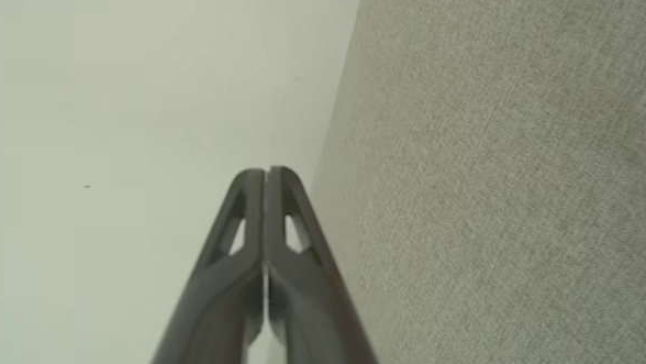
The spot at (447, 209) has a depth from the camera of 27.2 cm.
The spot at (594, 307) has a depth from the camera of 18.4 cm.
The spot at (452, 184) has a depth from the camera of 27.0 cm.
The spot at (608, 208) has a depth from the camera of 18.3 cm.
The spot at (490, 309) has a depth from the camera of 23.4 cm.
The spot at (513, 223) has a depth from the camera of 22.6 cm.
